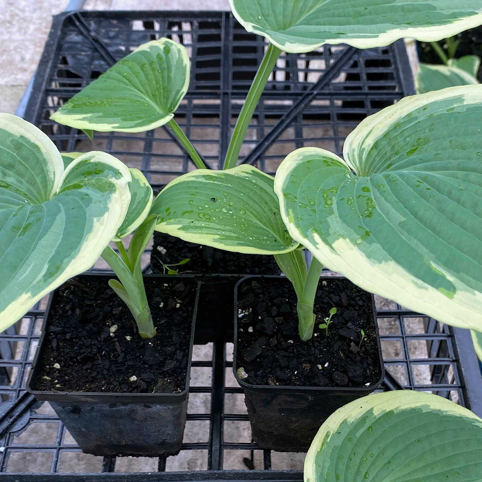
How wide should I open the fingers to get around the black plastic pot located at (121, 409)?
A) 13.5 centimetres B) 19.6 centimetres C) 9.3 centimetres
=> C
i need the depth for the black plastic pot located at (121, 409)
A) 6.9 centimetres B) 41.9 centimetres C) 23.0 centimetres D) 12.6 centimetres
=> B
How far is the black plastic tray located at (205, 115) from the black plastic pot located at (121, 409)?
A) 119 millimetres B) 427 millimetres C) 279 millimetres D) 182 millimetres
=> C
